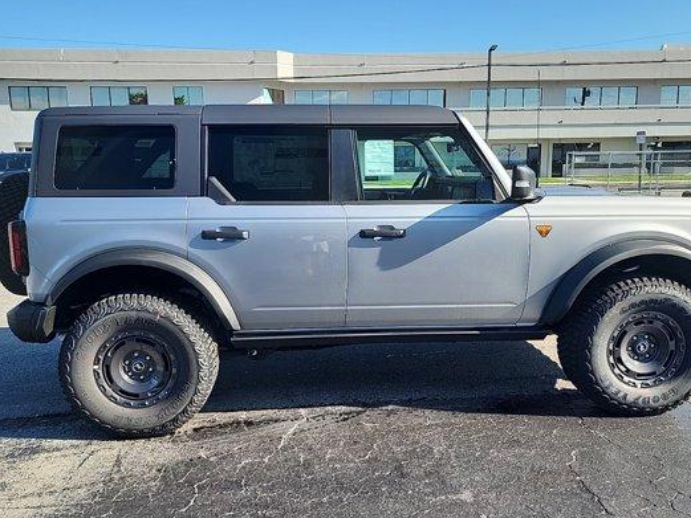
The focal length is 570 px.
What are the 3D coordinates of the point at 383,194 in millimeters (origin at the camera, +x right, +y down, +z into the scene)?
(248, -421, 3665)

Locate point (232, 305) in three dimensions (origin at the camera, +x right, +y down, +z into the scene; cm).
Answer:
(-70, 29, 354)

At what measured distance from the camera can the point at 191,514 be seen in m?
2.77

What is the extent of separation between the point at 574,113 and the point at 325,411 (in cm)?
4020

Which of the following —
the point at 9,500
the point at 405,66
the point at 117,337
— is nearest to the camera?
the point at 9,500

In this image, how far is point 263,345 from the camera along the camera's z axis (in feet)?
11.9

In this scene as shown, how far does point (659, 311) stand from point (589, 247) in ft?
2.06

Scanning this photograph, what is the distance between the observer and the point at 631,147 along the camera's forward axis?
134 ft

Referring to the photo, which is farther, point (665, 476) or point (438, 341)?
point (438, 341)

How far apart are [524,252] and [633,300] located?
0.76 metres

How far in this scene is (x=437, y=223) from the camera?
3537 mm

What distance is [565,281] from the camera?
144 inches

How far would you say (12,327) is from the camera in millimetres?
3442

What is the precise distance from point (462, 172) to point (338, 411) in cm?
181

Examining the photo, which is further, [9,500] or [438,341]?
[438,341]

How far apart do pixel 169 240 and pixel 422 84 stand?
37429mm

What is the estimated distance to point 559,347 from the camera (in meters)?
3.87

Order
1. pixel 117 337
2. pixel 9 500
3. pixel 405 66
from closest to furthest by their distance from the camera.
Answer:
pixel 9 500
pixel 117 337
pixel 405 66

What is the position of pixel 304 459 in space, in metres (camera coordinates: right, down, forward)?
(-0.24, 1.14, 3.27)

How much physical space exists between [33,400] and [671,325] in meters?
4.41

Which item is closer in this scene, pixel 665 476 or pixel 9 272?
pixel 665 476

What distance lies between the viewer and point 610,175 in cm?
2711

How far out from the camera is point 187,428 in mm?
3680
